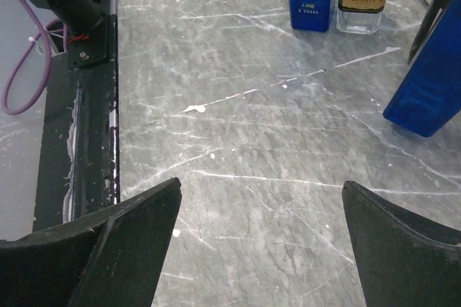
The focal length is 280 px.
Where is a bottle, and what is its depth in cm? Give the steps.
Position in the image: (362, 15)
Edges: (337, 16), (381, 16)
Apparent span = 381 - 337 = 44 px
Physical span ≈ 6.0 cm
Depth = focal length · physical span / apparent span = 280 · 6.0 / 44 = 38.2 cm
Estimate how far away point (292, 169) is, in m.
0.351
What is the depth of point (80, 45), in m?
0.480
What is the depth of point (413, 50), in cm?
36.4
